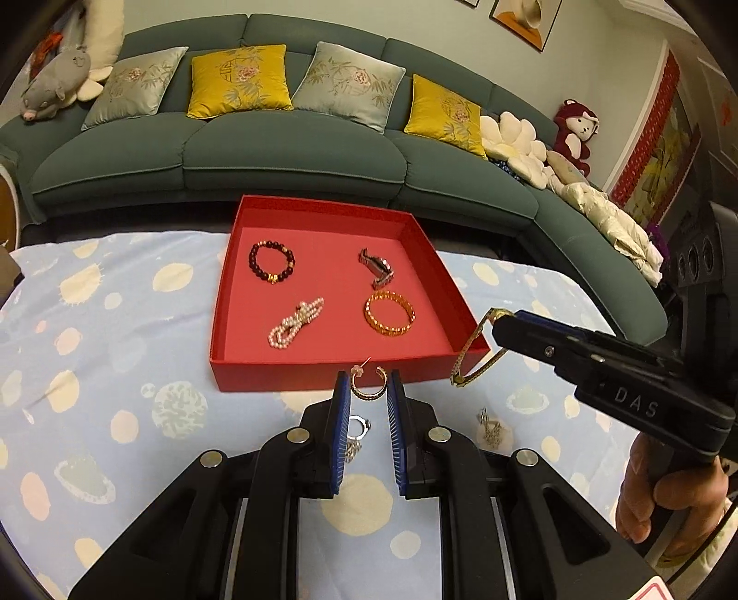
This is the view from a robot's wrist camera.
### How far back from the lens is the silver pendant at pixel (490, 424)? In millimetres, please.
254 millimetres

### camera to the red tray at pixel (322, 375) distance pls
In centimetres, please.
21.1 centimetres

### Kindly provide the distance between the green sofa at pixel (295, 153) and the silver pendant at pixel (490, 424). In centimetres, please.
80.6 centimetres

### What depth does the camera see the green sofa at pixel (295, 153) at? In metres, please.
0.716 metres

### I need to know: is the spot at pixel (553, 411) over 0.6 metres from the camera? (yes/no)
no

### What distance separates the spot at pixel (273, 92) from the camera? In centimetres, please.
82.4 centimetres

